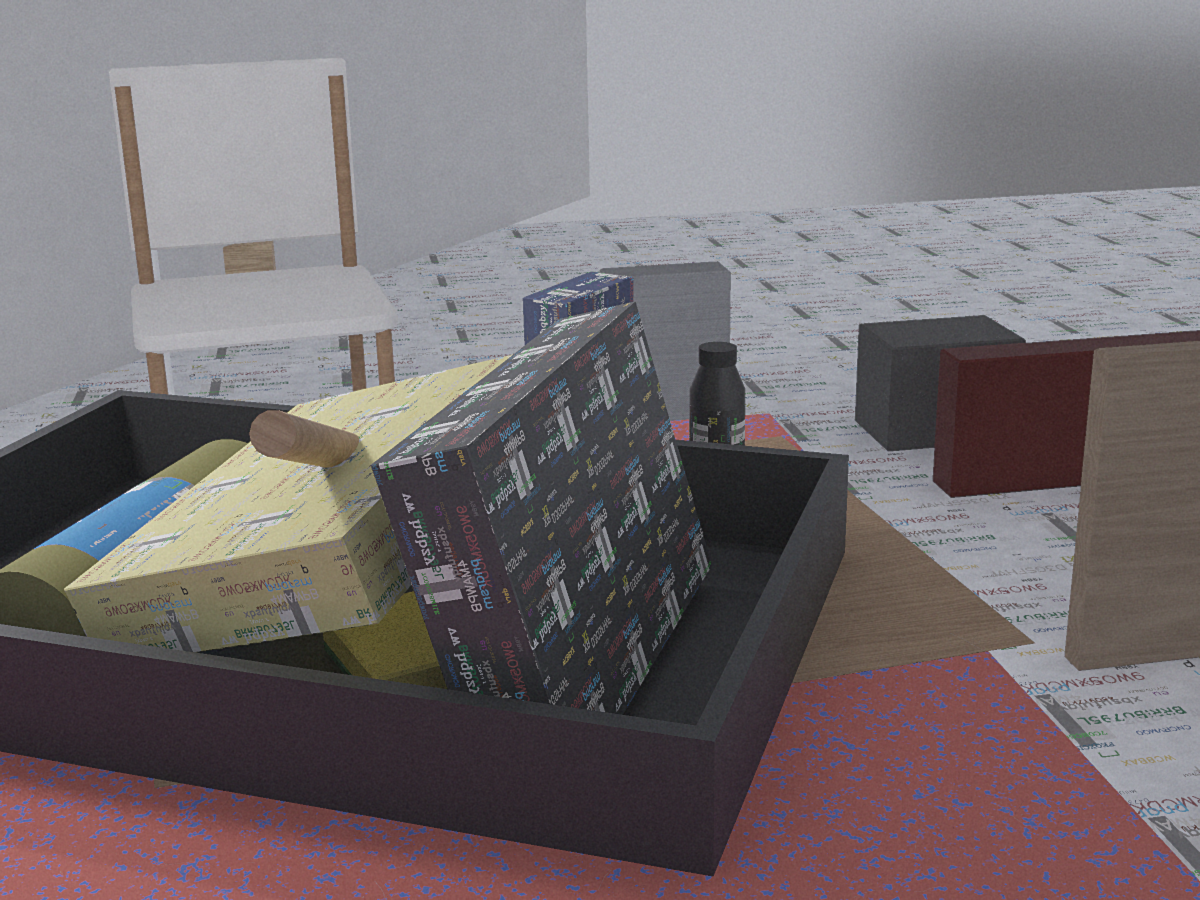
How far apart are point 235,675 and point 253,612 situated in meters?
0.043

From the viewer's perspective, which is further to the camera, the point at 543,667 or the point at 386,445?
the point at 386,445

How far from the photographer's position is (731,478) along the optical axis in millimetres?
1081

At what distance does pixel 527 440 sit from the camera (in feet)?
2.585

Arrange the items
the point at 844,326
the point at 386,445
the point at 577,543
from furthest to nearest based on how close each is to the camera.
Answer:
the point at 844,326
the point at 386,445
the point at 577,543

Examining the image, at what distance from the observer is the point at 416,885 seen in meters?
0.727

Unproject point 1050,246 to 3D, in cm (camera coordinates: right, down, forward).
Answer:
(150.7, -68.1, 503.2)

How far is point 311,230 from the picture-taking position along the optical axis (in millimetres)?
2873

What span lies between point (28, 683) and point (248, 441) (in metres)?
0.398

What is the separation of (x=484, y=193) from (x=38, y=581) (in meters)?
4.595

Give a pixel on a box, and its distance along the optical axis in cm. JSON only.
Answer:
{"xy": [271, 538], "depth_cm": 80.9}

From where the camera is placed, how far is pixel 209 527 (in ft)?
2.844

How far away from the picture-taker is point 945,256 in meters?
4.923

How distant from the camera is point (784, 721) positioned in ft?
2.840

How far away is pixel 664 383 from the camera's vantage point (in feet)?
9.855

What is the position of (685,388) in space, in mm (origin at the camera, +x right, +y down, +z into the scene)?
(171, -123, 3016)

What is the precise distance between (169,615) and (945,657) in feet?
1.526

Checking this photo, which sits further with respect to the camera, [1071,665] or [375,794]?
[1071,665]
